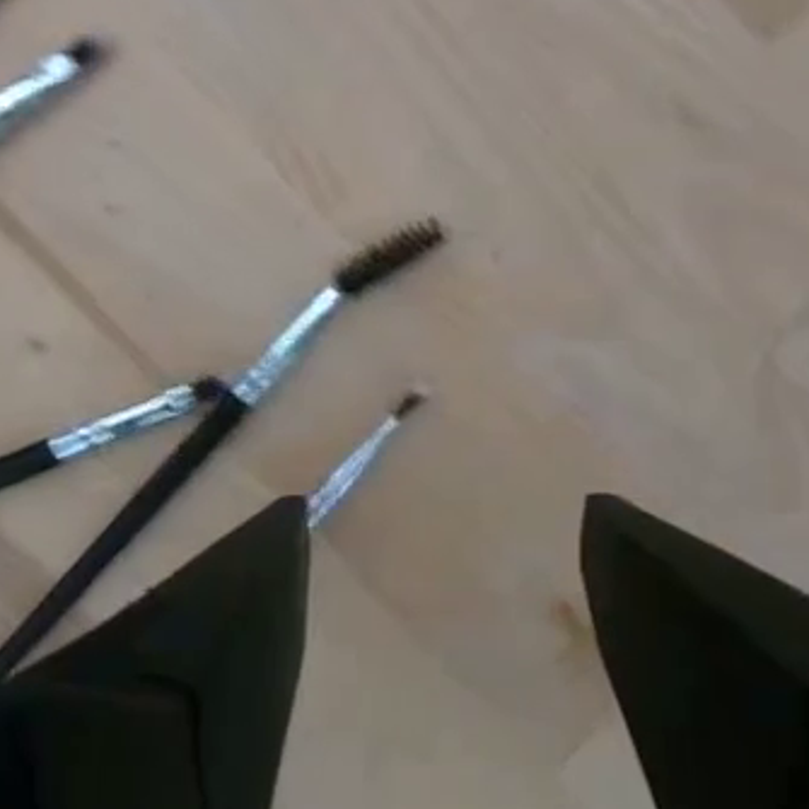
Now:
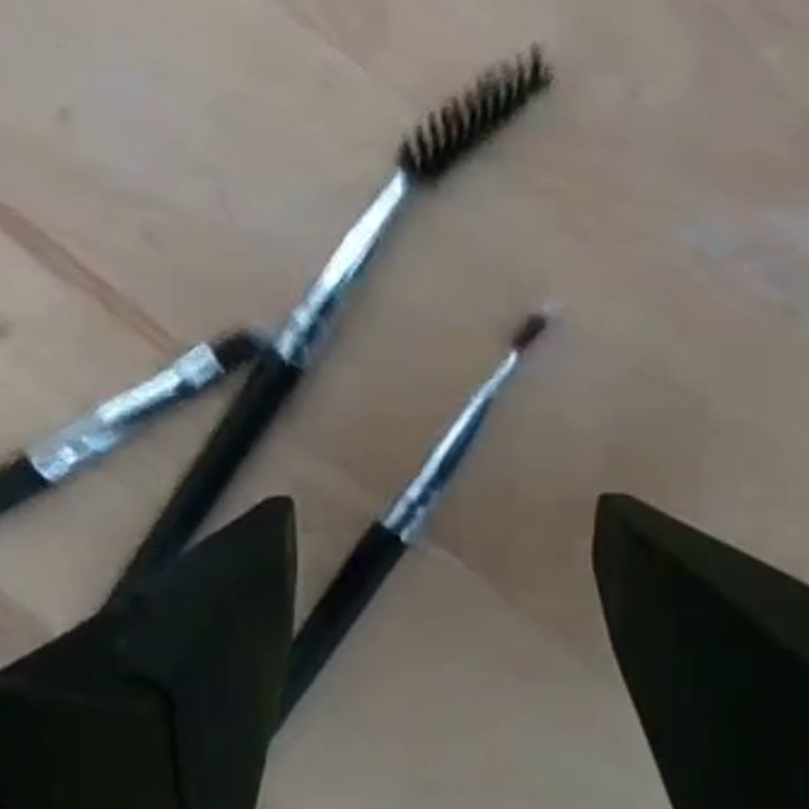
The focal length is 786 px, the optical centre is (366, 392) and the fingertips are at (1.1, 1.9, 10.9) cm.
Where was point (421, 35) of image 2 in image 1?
[363, 197]
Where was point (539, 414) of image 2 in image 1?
[408, 461]
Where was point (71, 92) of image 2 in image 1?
[116, 195]
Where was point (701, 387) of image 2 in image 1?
[520, 457]
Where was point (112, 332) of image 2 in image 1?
[117, 361]
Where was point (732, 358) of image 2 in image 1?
[544, 440]
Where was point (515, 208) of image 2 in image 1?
[409, 320]
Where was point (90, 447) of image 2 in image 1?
[93, 442]
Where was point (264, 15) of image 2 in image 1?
[256, 167]
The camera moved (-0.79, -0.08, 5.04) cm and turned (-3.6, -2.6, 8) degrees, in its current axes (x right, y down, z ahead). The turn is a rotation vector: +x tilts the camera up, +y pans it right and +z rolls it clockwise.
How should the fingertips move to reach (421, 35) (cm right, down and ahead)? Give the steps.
Match in image 1: (363, 197)
Lens distortion: small
Corrected for the turn = (363, 197) rotated by (3.6, 2.6, -8) degrees = (368, 144)
Disparity in y = 144 − 35 = 109 px
Pixels from centre = 144 − 392 = -248 px
Depth = (focal length × move down − pixels from centre × move ahead) ÷ disparity = (786 × (-0.08) − (-248) × 5.04) ÷ 109 = (-62.88 − (-1249.92)) ÷ 109 = 1187.04 ÷ 109 = 10.9 cm
Right of the camera = (x − centre x) × depth ÷ focal length = (421 − 366) × 10.9 ÷ 786 = 0.8 cm
Down from the camera = (y − centre y) × depth ÷ focal length = (35 − 392) × 10.9 ÷ 786 = -5.0 cm
From the fingertips = (right, down, depth) − fingertips = (0.8, -5.0, 10.9) − (1.1, 1.9, 10.9) = (-0.3, -6.9, 0.0) cm
Between the fingers? no
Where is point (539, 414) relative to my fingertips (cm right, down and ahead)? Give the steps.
Match in image 1: (408, 461)
Lens distortion: small
Corrected for the turn = (408, 461) rotated by (3.6, 2.6, -8) degrees = (449, 403)
Disparity in x = 449 − 539 = -90 px
Pixels from centre = 449 − 366 = 83 px
Depth = (focal length × move right − pixels from centre × move ahead) ÷ disparity = (786 × (-0.79) − 83 × 5.04) ÷ (-90) = (-620.94 − 418.32) ÷ (-90) = -1039.26 ÷ (-90) = 11.5 cm
Right of the camera = (x − centre x) × depth ÷ focal length = (539 − 366) × 11.5 ÷ 786 = 2.5 cm
Down from the camera = (y − centre y) × depth ÷ focal length = (414 − 392) × 11.5 ÷ 786 = 0.3 cm
From the fingertips = (right, down, depth) − fingertips = (2.5, 0.3, 11.5) − (1.1, 1.9, 10.9) = (1.4, -1.6, 0.6) cm
Between the fingers? maybe
